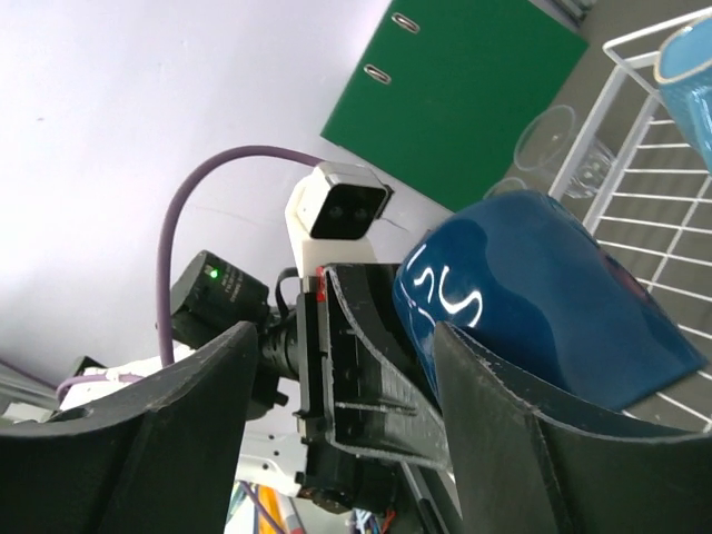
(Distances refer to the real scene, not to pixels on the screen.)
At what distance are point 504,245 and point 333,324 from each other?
0.114 m

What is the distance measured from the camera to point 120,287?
2.444 ft

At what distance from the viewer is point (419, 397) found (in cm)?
20.2

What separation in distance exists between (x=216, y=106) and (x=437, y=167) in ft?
1.172

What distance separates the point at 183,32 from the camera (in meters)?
0.626

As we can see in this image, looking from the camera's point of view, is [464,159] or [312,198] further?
[464,159]

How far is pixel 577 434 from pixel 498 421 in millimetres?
28

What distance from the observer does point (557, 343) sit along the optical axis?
0.131 meters

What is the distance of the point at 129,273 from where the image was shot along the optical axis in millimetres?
738

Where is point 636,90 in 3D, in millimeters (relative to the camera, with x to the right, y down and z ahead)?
(343, -220, 526)

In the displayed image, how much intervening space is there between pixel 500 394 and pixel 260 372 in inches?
10.90

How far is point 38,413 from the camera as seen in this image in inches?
26.12

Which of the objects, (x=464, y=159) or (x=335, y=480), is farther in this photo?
(x=464, y=159)

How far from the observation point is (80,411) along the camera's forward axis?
0.247ft

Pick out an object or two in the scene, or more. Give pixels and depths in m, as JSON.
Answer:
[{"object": "mug", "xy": [534, 300], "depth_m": 0.139}]

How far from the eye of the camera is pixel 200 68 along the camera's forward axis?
2.124ft

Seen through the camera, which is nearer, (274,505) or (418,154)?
(418,154)

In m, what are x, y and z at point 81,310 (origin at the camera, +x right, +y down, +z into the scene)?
(-0.473, 0.070, 0.745)
